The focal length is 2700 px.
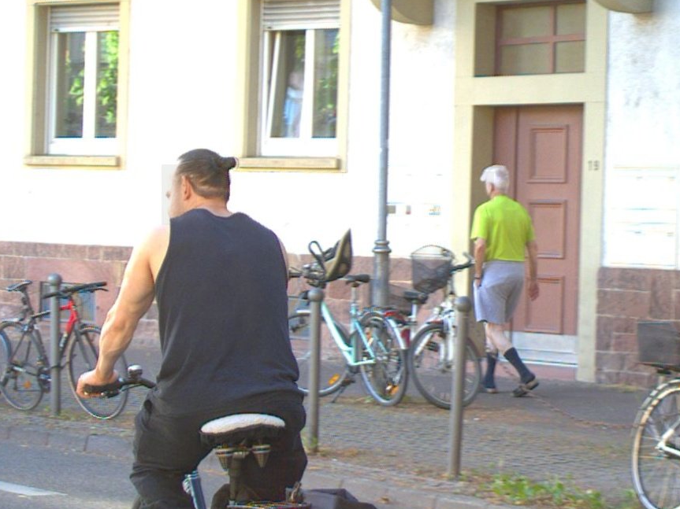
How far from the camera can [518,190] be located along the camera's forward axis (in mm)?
21154

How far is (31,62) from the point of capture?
2780 cm

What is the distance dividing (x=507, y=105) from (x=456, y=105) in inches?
23.2

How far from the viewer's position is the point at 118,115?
2723cm

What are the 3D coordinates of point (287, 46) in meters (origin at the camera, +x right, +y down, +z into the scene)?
(-0.49, -1.96, 25.55)

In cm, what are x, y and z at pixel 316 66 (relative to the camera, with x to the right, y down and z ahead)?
(-23, -179, 2589)

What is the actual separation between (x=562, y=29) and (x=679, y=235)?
2.92 metres

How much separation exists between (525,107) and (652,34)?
1.78 metres

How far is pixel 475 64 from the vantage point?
23.5 metres

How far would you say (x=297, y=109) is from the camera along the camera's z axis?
84.0 ft

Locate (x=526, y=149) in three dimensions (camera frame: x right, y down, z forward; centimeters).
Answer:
(162, -91, 2340)

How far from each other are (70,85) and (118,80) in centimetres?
66

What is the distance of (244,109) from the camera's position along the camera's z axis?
25699 mm

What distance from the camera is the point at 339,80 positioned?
25.2 m

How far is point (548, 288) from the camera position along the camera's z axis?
21.0 meters

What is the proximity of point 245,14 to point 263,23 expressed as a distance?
0.96 ft

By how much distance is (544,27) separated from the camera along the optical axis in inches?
931
